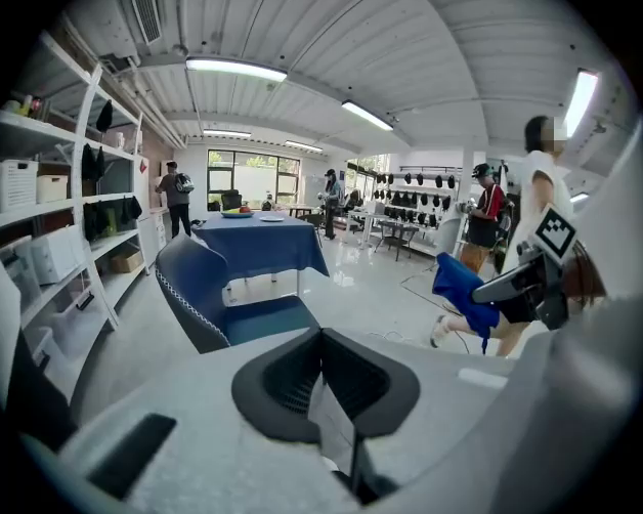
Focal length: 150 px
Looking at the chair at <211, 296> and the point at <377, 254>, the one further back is the point at <377, 254>.
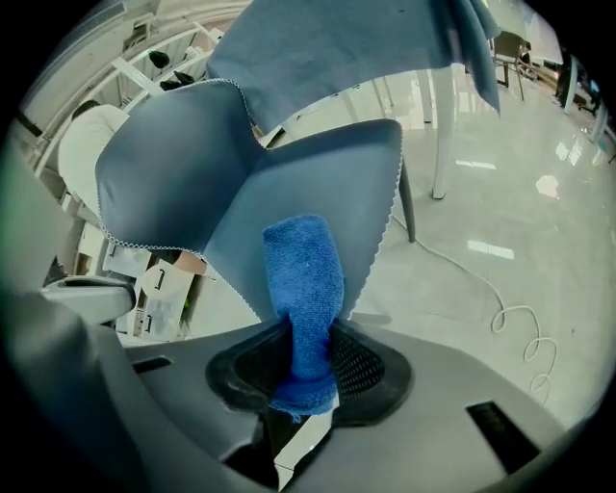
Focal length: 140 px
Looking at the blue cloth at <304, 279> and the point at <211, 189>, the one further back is the point at <211, 189>.
